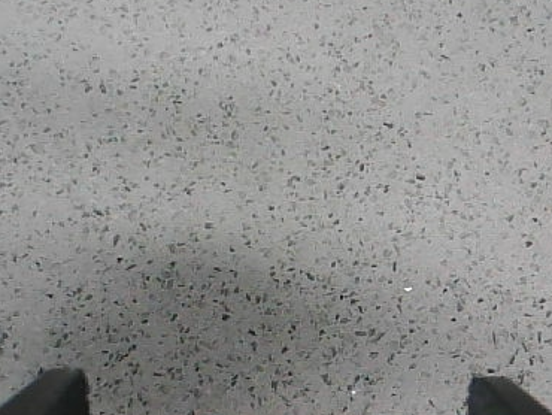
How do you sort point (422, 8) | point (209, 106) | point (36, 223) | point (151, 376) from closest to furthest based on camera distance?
point (151, 376) → point (36, 223) → point (209, 106) → point (422, 8)

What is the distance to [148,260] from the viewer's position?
0.255 m

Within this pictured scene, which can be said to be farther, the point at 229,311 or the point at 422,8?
the point at 422,8

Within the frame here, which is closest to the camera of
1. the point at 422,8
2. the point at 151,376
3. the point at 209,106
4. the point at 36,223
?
the point at 151,376

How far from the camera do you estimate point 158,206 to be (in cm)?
26.3

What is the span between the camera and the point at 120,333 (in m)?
0.244

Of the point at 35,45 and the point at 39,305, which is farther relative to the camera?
the point at 35,45

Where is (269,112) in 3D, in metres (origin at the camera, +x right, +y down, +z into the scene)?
(-0.003, -0.036, 0.281)

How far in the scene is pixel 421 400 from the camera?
0.240m

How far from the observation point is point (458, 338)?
24.9 cm

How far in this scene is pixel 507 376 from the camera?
244 mm

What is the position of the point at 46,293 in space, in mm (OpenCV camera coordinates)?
(-78, 29, 249)

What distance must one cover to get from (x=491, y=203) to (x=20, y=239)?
16.9 centimetres

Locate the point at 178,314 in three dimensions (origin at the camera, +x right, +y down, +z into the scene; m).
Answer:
(-0.033, 0.036, 0.248)

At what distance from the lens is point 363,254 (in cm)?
26.0

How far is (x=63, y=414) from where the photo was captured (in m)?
0.097

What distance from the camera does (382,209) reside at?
10.51 inches

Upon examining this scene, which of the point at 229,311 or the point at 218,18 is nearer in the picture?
the point at 229,311

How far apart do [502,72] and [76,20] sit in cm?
16.8

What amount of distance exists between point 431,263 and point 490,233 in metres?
0.025

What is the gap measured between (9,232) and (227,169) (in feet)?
0.261

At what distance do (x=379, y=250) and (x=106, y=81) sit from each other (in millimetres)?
121

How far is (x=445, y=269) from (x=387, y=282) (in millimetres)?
22
